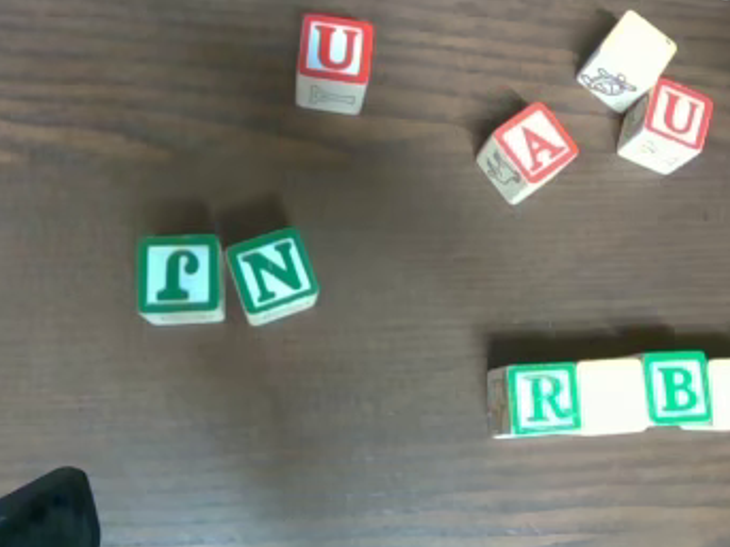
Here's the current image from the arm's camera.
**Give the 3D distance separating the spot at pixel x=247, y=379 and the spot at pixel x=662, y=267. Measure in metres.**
0.201 m

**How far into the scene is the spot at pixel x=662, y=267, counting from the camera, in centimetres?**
32.4 cm

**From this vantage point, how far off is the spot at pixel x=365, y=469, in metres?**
0.291 m

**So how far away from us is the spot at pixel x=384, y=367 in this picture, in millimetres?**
301 mm

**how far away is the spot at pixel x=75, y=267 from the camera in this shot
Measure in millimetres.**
296 mm

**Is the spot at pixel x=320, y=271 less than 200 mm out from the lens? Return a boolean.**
false

